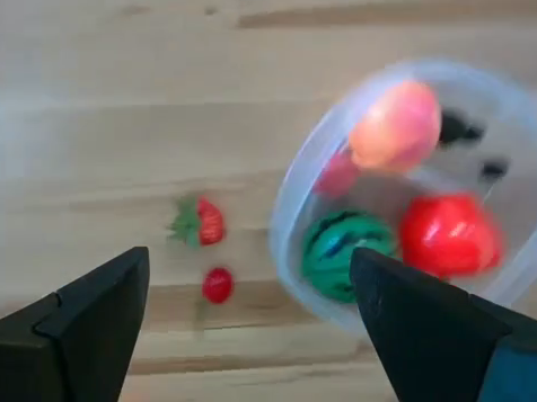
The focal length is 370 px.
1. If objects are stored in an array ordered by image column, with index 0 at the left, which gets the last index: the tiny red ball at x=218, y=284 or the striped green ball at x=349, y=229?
The striped green ball.
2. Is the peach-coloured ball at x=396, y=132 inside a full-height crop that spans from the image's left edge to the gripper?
No.
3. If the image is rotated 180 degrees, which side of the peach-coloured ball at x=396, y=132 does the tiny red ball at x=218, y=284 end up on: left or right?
Right.
